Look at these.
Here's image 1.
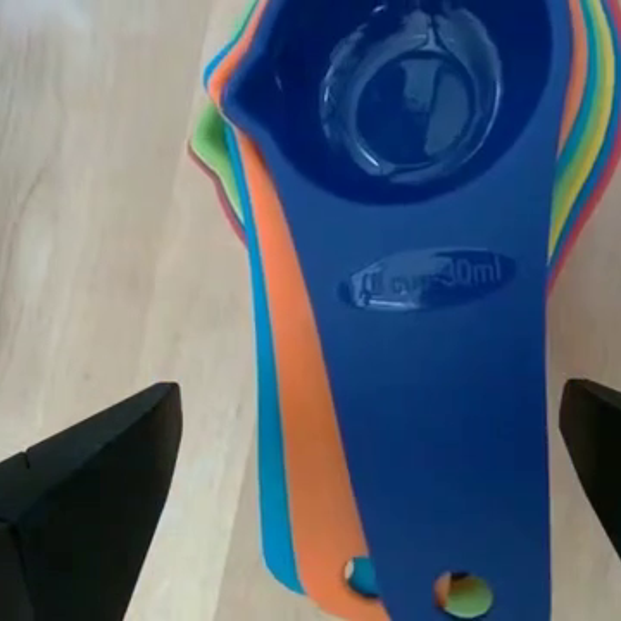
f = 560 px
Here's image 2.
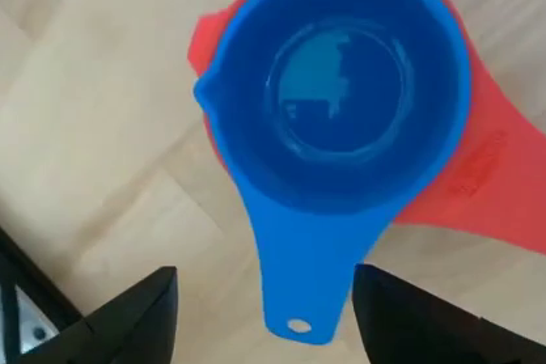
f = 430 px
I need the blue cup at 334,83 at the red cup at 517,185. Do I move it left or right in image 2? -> right
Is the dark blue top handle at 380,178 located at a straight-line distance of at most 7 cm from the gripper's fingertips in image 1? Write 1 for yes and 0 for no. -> 1
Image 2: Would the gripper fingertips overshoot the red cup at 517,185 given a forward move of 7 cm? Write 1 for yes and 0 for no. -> 1
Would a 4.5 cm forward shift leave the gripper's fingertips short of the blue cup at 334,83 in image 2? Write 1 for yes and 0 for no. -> 1
